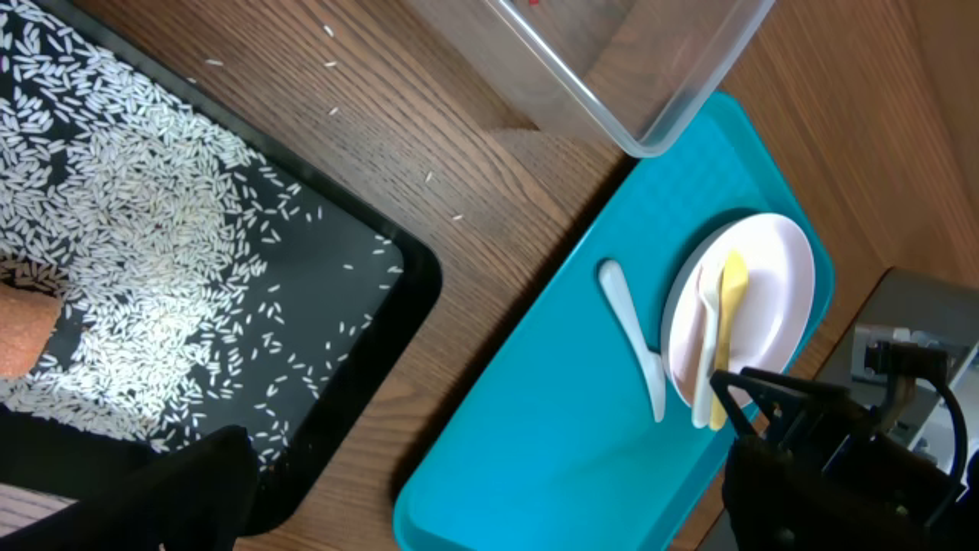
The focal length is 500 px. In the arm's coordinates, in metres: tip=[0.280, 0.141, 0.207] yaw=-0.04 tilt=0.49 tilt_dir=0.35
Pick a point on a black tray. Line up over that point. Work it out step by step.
Black tray: pixel (66, 461)
Where the gripper would land: (320, 243)
Error right in the picture ≈ -0.126 m
Error up in the picture ≈ -0.092 m
Picture right, in the arm's axes = (cos(yaw), sin(yaw)) = (cos(-0.04), sin(-0.04)) = (0.999, -0.040)
Picture up, in the arm's axes = (-sin(yaw), cos(yaw)) = (0.040, 0.999)
Move = error right × picture right + error up × picture up = -0.126 × (0.999, -0.040) + (-0.092) × (0.040, 0.999) = (-0.130, -0.087) m
Goal = tip + move = (0.280, 0.141) + (-0.130, -0.087) = (0.150, 0.054) m
Distance to move = √((-0.130)² + (-0.087)²) = 0.156 m
Already lined up (within 0.02 m)? 0.156 ≥ 0.02, so no
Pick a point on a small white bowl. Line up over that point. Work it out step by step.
Small white bowl: pixel (767, 236)
Where the gripper would land: (320, 243)
Error right in the picture ≈ 0.369 m
Error up in the picture ≈ -0.022 m
Picture right, in the arm's axes = (cos(yaw), sin(yaw)) = (cos(-0.04), sin(-0.04)) = (0.999, -0.040)
Picture up, in the arm's axes = (-sin(yaw), cos(yaw)) = (0.040, 0.999)
Move = error right × picture right + error up × picture up = 0.369 × (0.999, -0.040) + (-0.022) × (0.040, 0.999) = (0.368, -0.037) m
Goal = tip + move = (0.280, 0.141) + (0.368, -0.037) = (0.648, 0.104) m
Distance to move = √(0.368² + (-0.037)²) = 0.370 m
Already lined up (within 0.02 m)? 0.370 ≥ 0.02, so no
